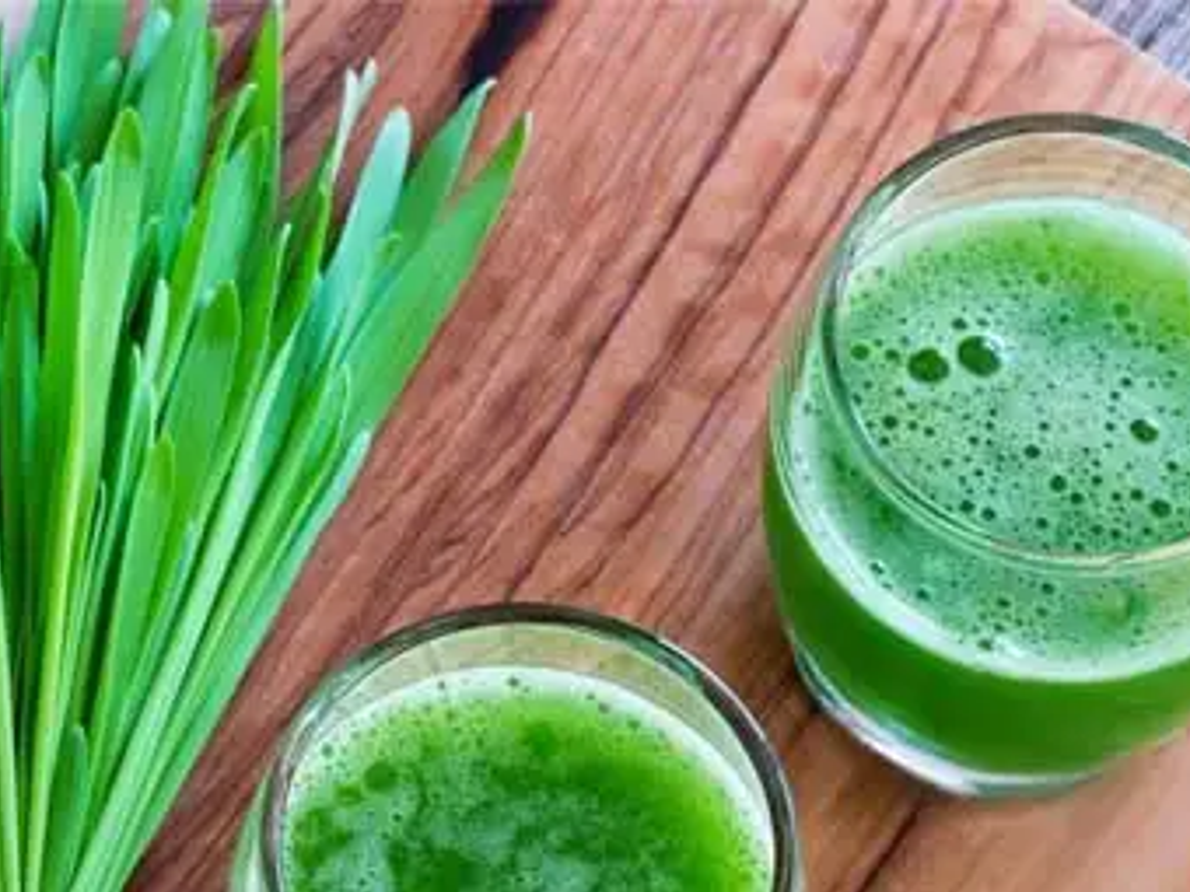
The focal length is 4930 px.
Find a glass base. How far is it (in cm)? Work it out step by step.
Location: (925, 757)
Edge pixels: (796, 669), (1062, 792)
Apparent size = √((1062 − 796)² + (792 − 669)²) = 293 px
Real size ≈ 4.1 cm
Depth = focal length × real size / apparent size = 4930 × 4.1 / 293 = 69.0 cm
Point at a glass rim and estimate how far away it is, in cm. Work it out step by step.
Location: (635, 645)
Edge pixels: (264, 813), (796, 890)
Apparent size = √((796 − 264)² + (890 − 813)²) = 538 px
Real size ≈ 6.7 cm
Depth = focal length × real size / apparent size = 4930 × 6.7 / 538 = 61.4 cm
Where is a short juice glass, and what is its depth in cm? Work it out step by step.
Location: (1041, 452)
Edge pixels: (950, 788), (1139, 131)
Apparent size = √((1139 − 950)² + (788 − 131)²) = 684 px
Real size ≈ 9.4 cm
Depth = focal length × real size / apparent size = 4930 × 9.4 / 684 = 67.8 cm
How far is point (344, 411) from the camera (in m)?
0.687
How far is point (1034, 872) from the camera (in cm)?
69.7
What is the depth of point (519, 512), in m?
0.715
